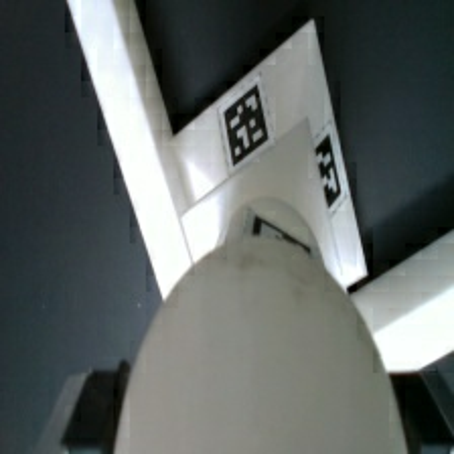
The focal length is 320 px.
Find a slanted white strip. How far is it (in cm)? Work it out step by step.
Location: (110, 31)
Endpoints: (116, 149), (166, 133)
Size in pixels = sqrt((166 - 116)^2 + (149 - 133)^2) = 52 px
True size ≈ 2.7 cm
Depth = focal length * true size / size in pixels = 320 * 2.7 / 52 = 16.6 cm
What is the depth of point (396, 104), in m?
0.175
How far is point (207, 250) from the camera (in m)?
0.135
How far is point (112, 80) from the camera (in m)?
0.158
